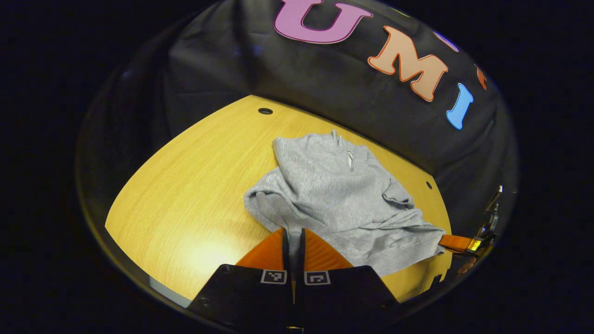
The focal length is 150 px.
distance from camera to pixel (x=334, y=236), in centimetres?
Roughly 22.0 cm.
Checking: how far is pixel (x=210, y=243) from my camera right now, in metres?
Roughly 0.174 m.
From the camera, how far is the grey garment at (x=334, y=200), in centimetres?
Roughly 26.0 cm.
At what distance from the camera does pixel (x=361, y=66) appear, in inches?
Roughly 13.4 in.
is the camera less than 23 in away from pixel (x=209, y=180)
Yes.
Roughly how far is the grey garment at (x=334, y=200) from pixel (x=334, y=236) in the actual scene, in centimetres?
Roughly 7.6 cm.
